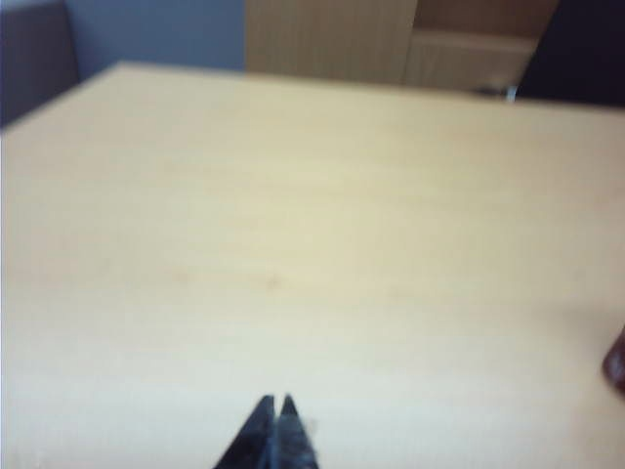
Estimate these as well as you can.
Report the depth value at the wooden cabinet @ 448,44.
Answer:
56.4 inches
